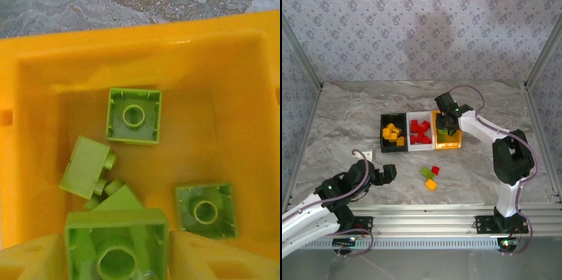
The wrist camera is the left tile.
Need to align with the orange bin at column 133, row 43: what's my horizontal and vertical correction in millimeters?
That's 7 mm right and 62 mm up.
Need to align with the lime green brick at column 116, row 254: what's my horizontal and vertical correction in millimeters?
That's 0 mm left and 2 mm down.
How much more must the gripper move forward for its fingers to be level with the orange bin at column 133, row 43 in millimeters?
Looks like 48 mm.
